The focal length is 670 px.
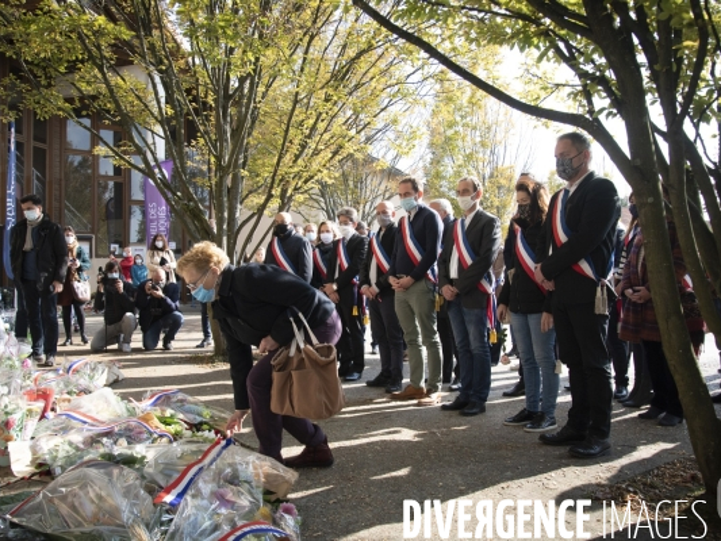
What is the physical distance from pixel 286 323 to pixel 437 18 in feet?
7.18

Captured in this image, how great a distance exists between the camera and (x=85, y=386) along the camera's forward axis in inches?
252

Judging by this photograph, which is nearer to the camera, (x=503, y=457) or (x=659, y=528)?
(x=659, y=528)

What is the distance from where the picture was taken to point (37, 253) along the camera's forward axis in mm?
8935

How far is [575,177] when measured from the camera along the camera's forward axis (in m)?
4.92

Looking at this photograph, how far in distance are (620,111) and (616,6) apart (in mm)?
554

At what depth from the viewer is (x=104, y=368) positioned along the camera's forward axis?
7.22m

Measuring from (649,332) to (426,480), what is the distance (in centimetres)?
264

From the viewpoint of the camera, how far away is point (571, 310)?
4808mm

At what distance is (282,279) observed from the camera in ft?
14.4

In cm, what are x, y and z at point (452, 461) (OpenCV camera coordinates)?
(64, 134, 472)

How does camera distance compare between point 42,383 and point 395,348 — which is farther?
point 395,348

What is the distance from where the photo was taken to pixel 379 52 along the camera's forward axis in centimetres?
1031

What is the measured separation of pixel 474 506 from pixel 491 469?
2.20ft

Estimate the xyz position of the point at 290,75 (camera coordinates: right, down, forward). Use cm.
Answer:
(-89, -247, 849)

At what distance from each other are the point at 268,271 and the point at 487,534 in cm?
207

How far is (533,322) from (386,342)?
2786 millimetres

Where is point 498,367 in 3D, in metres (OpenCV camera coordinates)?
(1.90, 1.33, 9.34)

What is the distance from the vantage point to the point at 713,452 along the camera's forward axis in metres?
3.53

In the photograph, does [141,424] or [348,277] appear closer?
[141,424]

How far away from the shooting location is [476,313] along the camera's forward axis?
6140 mm

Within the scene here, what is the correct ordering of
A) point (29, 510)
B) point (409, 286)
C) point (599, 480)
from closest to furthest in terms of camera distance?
point (29, 510), point (599, 480), point (409, 286)

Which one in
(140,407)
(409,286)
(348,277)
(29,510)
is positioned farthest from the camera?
(348,277)
